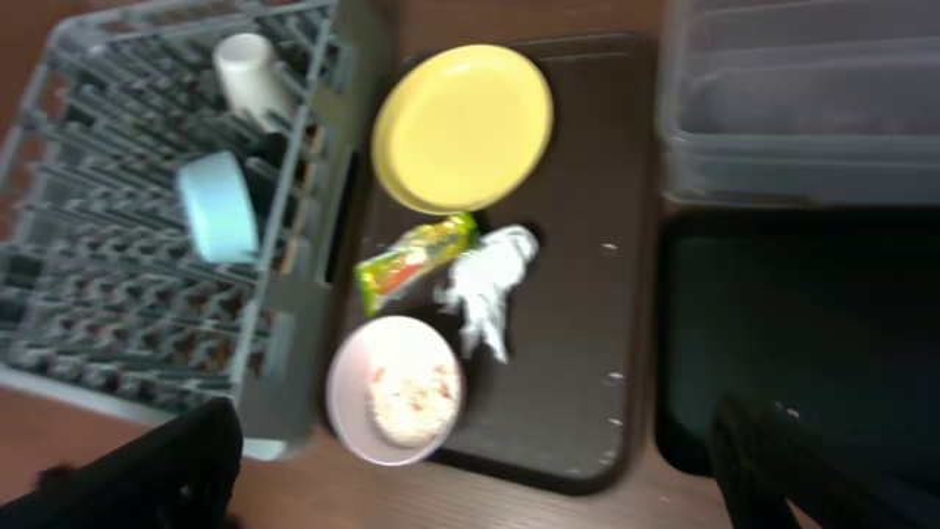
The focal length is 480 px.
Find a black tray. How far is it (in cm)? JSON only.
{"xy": [539, 435], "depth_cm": 38.6}
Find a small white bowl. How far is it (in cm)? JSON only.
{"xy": [397, 338], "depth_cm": 42.9}
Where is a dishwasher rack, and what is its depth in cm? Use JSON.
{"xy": [144, 329], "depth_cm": 54.9}
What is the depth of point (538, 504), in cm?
37.5
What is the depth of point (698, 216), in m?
0.381
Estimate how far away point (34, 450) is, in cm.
59.7
